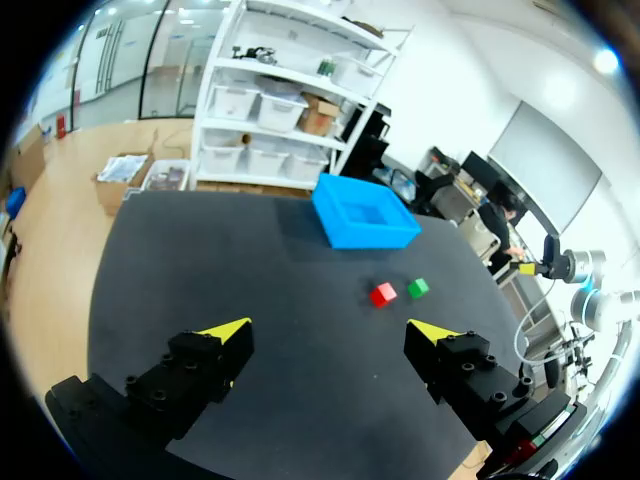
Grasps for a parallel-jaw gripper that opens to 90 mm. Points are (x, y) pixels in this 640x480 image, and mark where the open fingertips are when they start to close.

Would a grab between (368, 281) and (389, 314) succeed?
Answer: Yes

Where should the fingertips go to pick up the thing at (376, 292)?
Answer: [[377, 279], [384, 317]]

